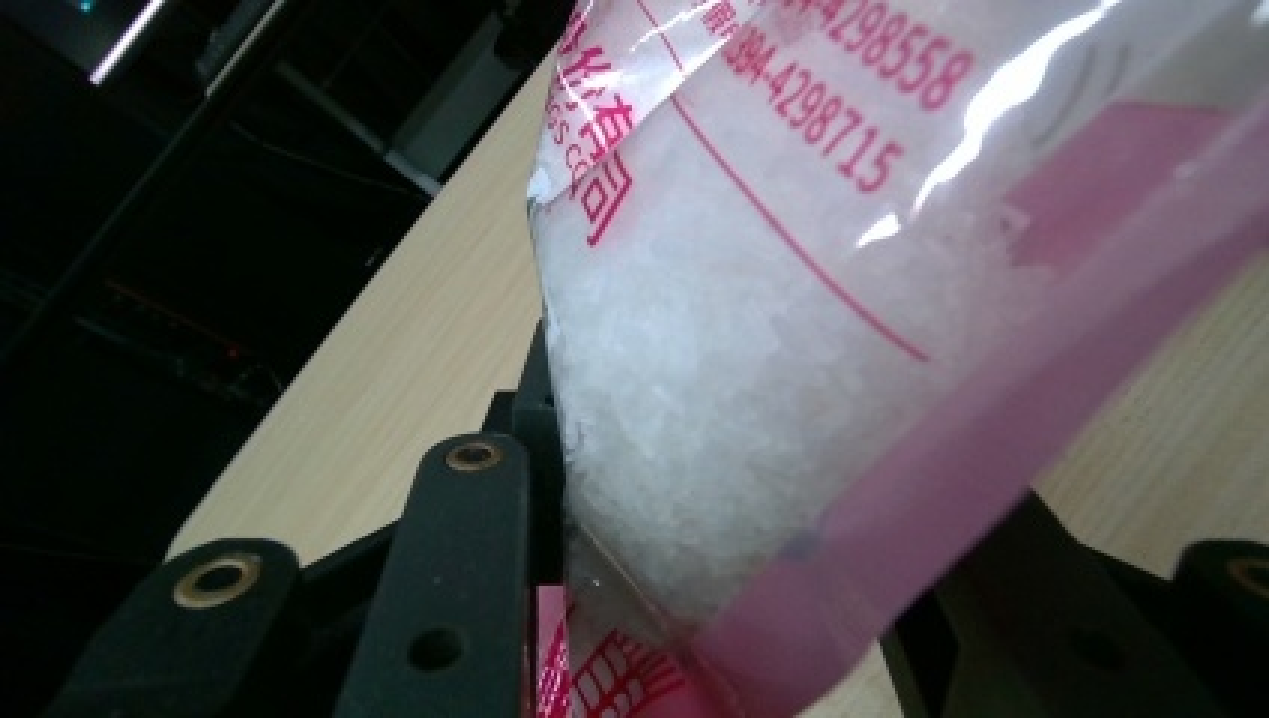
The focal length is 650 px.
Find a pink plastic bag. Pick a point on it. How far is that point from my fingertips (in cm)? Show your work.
Where the fingertips would meet: at (689, 402), depth ~ 11.4 cm
Pink plastic bag: at (1019, 145), depth ~ 5.0 cm
Ahead = object depth - fingertip depth = 5.0 - 11.4 = -6.4 cm
Right of the fingertips ~ 2.0 cm
Down from the fingertips ~ -2.4 cm
Distance = sqrt(ahead**2 + right**2 + down**2) = sqrt((-6.4)**2 + 2.0**2 + (-2.4)**2) = 7.1 cm
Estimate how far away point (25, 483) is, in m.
1.138
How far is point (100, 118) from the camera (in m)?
1.272
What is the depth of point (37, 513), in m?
1.137
